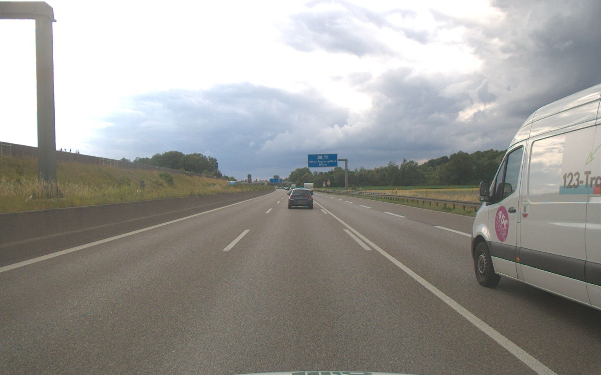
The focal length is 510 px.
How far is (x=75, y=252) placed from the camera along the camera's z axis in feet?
38.1

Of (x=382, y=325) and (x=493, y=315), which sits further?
(x=493, y=315)

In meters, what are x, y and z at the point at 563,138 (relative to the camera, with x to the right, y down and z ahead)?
(3.06, -0.52, 5.98)

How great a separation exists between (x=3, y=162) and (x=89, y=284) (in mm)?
65139

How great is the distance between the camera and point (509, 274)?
7.20 m

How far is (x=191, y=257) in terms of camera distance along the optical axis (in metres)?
11.0

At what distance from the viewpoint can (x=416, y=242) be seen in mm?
14089

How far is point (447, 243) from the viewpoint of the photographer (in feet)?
45.7

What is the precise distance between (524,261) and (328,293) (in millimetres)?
2671

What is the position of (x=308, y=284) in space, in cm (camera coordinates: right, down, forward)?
(5, 149, 789)

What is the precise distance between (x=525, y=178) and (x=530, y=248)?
0.87m

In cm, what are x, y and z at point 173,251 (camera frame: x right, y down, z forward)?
(-314, 152, 1201)

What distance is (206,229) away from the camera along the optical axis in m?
18.0

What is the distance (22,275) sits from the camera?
8641 millimetres

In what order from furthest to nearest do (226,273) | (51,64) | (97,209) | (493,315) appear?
(51,64), (97,209), (226,273), (493,315)

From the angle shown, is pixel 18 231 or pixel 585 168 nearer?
pixel 585 168

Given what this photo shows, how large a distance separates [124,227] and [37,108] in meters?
4.61

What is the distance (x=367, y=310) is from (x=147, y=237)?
419 inches

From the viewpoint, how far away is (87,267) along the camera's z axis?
31.3ft

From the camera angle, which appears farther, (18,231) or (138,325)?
(18,231)

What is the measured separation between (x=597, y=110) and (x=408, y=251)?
732 cm

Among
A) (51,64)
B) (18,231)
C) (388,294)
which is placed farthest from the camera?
(51,64)

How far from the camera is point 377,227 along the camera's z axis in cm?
1952
